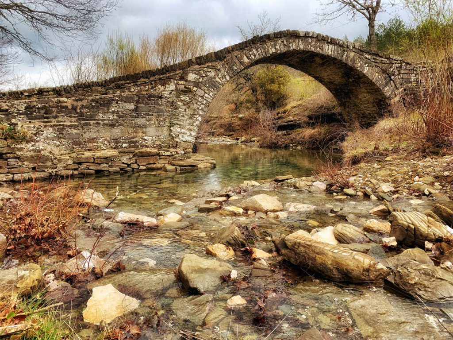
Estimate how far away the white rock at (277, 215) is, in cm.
332.8
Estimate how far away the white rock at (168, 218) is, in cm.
329.6
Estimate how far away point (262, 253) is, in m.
2.22
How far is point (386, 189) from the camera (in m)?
4.25
